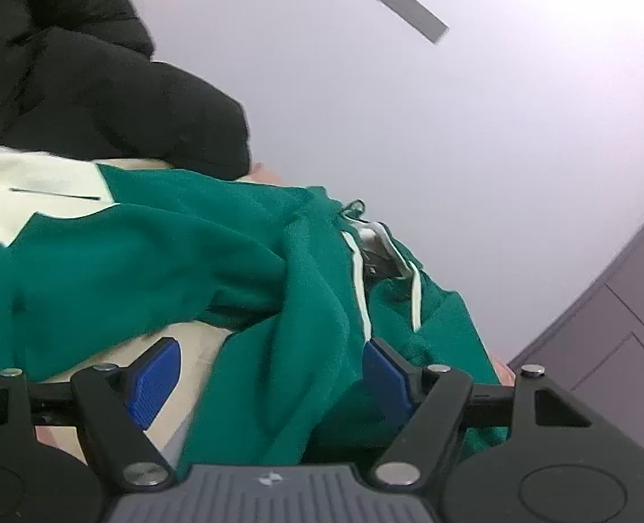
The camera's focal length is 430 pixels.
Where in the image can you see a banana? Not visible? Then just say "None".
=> None
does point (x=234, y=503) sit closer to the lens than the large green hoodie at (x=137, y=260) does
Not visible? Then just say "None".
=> Yes
